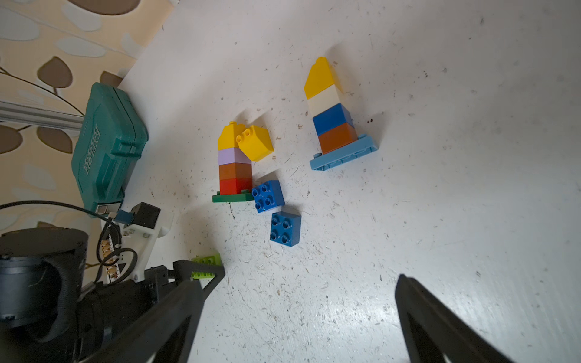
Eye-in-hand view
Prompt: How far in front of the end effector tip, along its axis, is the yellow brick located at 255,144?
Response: about 7.4 in

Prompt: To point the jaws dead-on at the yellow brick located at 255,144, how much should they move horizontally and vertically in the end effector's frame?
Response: left by 2.1 in; up by 0.3 in

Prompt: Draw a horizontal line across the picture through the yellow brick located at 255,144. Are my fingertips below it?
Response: yes

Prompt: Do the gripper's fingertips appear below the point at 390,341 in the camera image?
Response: no

